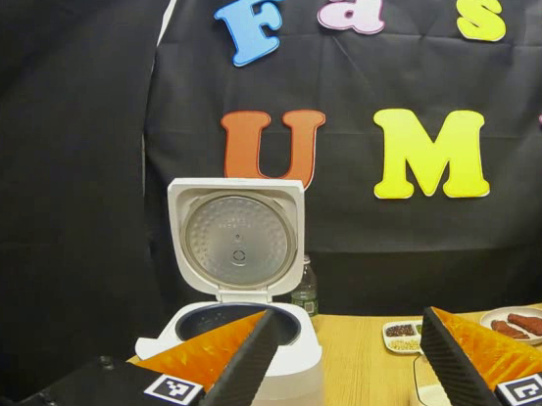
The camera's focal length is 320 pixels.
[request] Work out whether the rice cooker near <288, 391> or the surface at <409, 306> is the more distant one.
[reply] The farther one is the surface at <409, 306>.
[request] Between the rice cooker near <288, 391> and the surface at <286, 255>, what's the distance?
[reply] I get 28.2 cm.
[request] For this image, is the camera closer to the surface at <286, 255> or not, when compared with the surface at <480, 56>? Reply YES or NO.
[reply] YES
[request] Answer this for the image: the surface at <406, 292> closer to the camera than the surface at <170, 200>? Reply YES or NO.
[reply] NO
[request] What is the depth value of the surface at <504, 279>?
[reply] 70.1 cm, roughly.
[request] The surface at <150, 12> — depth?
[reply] About 84.3 cm from the camera.
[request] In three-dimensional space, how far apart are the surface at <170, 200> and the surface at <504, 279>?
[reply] Just about 89.0 cm.
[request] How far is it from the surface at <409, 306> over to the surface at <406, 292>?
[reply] The distance is about 5.5 cm.
